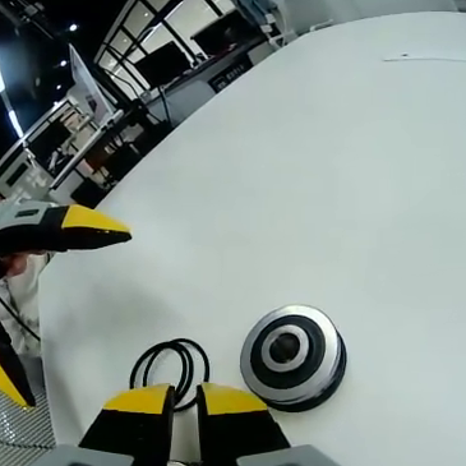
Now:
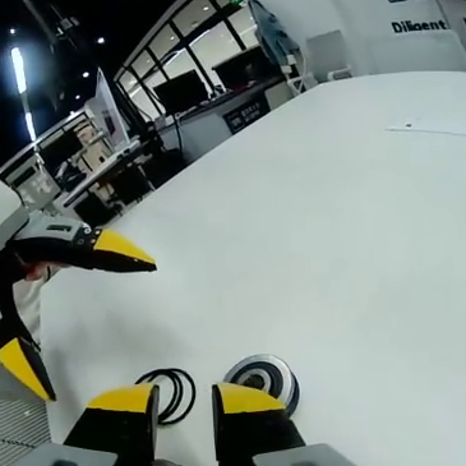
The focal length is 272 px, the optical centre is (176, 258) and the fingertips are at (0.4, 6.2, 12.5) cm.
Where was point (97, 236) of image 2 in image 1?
[65, 214]
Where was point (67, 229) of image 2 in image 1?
[34, 212]
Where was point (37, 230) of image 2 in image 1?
[6, 220]
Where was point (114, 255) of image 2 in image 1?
[83, 231]
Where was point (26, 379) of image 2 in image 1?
[2, 386]
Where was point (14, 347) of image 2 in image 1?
out of view
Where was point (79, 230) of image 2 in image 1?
[47, 211]
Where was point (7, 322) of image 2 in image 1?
out of view
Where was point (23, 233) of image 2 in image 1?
out of view
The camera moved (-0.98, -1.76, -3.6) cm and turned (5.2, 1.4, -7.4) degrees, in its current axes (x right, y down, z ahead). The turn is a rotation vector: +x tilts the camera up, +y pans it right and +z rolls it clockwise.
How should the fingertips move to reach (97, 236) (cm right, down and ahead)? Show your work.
Match in image 1: (65, 214)
Lens distortion: too large to triangulate
Depth by eye: about 20.3 cm
Right of the camera: about -6.1 cm
Down from the camera: about -1.6 cm
From the fingertips = (right, down, depth) - fingertips = (-6.1, -1.6, 20.3) - (0.4, 6.2, 12.5) = (-6.5, -7.8, 7.8) cm
Between the fingers? no
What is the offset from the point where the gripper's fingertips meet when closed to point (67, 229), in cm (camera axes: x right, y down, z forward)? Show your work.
Match in image 1: (34, 212)
Lens distortion: too large to triangulate
Depth by eye: about 21.3 cm
Right of the camera: about -9.2 cm
Down from the camera: about -2.4 cm
From the fingertips = (right, down, depth) - fingertips = (-9.2, -2.4, 21.3) - (0.4, 6.2, 12.5) = (-9.6, -8.6, 8.8) cm
Between the fingers? no
